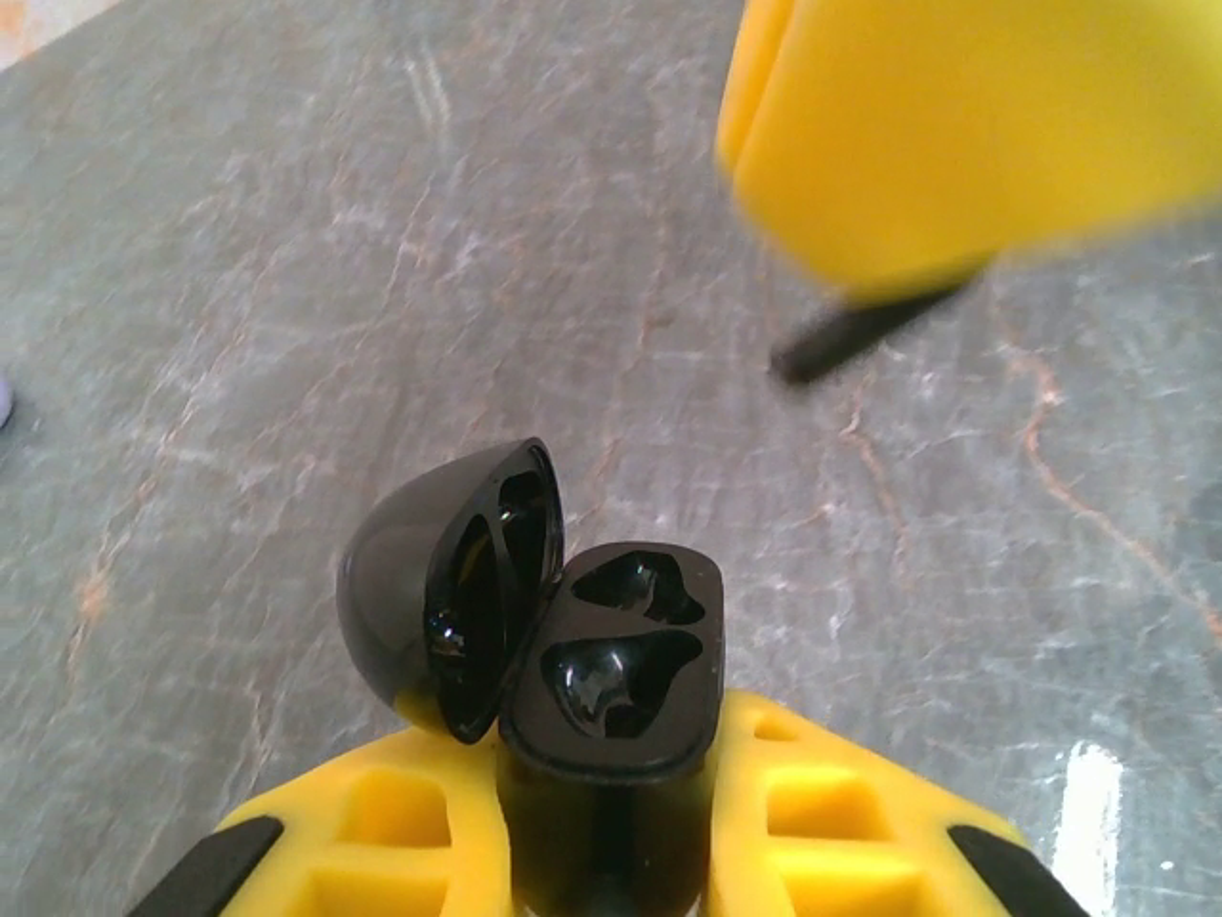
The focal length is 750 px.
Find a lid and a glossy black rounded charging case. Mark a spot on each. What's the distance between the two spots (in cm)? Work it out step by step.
Lid: at (447, 572), depth ≈ 6.8 cm
Glossy black rounded charging case: at (596, 654), depth ≈ 8.0 cm
Gap across the image ≈ 1.7 cm
Depth gap = 8.0 - 6.8 = 1.2 cm
Straight-line distance = √(gap across the image² + depth gap²) = √(1.7² + 1.2²) = 2.1 cm
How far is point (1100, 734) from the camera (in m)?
0.220
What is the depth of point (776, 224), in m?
0.067
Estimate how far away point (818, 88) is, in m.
0.054
